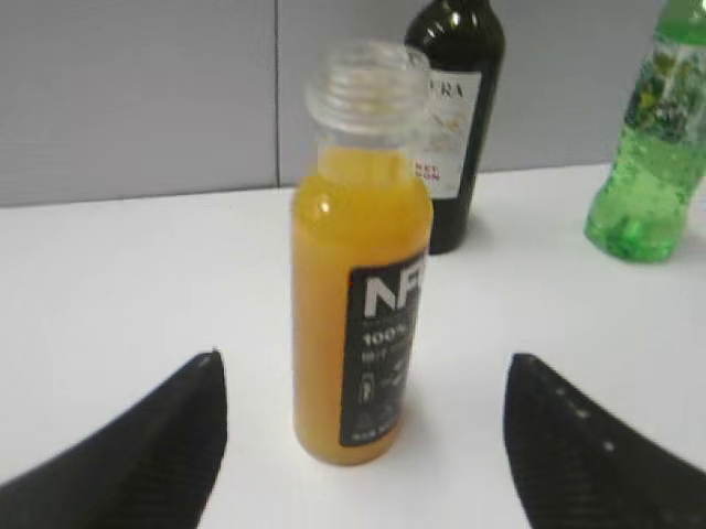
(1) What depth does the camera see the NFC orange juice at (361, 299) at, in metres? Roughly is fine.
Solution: 0.20 metres
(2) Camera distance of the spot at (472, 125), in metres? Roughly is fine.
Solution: 0.35 metres
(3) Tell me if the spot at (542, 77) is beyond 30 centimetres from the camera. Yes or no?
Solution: Yes
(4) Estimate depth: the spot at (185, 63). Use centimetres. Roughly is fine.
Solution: 43 centimetres
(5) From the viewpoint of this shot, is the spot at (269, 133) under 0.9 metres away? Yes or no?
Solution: Yes
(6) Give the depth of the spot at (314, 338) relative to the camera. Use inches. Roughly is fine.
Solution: 9 inches
